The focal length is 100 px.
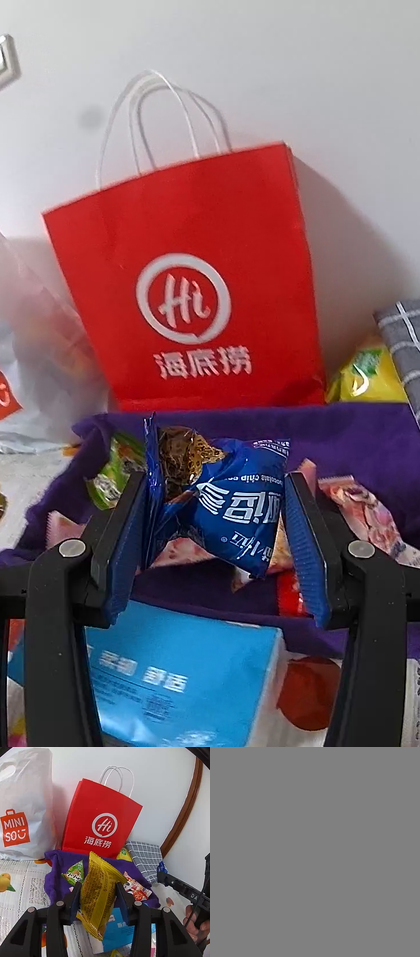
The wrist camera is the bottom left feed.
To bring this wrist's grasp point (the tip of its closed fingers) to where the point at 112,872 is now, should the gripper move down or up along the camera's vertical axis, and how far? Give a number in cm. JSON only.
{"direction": "up", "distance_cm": 2.3}

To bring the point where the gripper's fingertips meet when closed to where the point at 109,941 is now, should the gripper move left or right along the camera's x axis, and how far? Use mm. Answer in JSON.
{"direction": "right", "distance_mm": 19}

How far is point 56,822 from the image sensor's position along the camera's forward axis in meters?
0.338

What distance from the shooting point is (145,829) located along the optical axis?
0.531m

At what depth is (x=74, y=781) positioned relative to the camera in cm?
27.1

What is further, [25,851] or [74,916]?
[25,851]

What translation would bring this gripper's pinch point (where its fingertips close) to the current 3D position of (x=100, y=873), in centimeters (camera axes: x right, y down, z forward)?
(0.4, -2.4, -3.4)

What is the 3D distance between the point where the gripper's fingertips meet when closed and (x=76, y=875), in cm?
14.0

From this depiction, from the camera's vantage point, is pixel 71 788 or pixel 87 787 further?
pixel 71 788

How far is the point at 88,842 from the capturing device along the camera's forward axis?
1.078ft

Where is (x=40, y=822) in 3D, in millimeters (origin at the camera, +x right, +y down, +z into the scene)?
(-156, -76, 197)

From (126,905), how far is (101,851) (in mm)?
301

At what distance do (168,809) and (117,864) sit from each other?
0.492 meters

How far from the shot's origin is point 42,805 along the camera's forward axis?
0.179 m

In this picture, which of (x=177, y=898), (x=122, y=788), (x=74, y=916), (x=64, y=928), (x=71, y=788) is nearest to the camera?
(x=74, y=916)

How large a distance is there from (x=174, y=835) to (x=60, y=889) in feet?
2.550

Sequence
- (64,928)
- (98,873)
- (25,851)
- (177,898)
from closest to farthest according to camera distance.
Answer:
(98,873)
(64,928)
(25,851)
(177,898)

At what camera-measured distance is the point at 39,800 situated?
0.165 m

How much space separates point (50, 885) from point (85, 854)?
177mm

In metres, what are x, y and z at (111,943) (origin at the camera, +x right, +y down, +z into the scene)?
(0.013, 0.148, 0.110)

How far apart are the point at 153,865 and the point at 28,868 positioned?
58.7 cm

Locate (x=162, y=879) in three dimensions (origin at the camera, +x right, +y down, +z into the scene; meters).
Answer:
(0.114, 0.051, 0.164)

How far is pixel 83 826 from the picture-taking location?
288 mm

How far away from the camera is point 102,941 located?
11.0 cm

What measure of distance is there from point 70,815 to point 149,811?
40.6cm

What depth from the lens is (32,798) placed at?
15.1 centimetres

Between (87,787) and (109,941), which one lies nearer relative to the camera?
(109,941)
